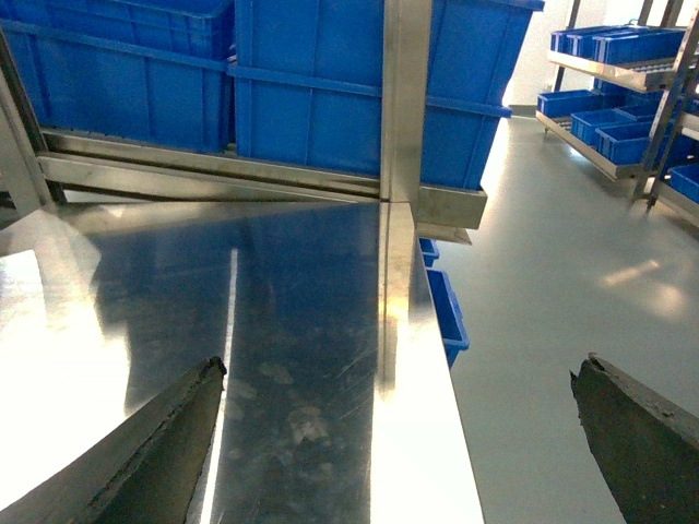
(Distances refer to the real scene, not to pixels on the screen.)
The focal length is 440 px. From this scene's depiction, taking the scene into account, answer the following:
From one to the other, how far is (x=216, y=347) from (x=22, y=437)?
0.159 meters

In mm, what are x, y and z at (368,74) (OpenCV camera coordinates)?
(20, -323, 711)

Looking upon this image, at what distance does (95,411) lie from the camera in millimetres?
354

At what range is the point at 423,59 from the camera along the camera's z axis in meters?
0.619

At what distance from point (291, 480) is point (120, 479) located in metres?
0.258

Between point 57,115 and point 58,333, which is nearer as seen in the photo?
point 58,333

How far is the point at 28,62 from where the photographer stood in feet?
2.527

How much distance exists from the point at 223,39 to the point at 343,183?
326 mm

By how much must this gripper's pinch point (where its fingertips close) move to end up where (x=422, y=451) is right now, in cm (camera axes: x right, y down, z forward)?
(3.9, 10.9, 22.0)

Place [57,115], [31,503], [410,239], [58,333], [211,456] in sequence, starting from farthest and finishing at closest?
1. [57,115]
2. [410,239]
3. [58,333]
4. [211,456]
5. [31,503]

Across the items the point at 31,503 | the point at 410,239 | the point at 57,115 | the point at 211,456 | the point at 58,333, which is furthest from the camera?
the point at 57,115

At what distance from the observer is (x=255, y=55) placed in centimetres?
70.4

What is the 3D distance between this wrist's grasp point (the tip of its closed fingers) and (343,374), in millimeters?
298

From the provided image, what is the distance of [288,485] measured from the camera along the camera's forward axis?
29.8 cm

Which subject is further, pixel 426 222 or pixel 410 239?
pixel 426 222

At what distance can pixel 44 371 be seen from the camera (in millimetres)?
394

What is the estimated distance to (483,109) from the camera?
0.727 m

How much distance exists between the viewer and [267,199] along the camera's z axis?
0.763m

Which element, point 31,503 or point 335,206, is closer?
point 31,503

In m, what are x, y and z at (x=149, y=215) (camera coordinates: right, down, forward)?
(-0.332, -0.091, 0.700)

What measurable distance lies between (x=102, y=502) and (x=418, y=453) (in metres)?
0.287

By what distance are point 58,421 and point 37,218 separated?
1.583ft

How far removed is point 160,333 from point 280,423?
17.9 centimetres

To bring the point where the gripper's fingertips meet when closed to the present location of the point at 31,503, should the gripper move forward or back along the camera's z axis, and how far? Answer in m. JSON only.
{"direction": "back", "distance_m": 0.038}

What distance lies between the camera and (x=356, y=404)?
360 millimetres

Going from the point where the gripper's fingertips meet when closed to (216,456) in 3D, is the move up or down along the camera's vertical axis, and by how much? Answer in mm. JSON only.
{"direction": "down", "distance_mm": 112}

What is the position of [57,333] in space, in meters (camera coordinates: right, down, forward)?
(-0.302, 0.062, 0.441)
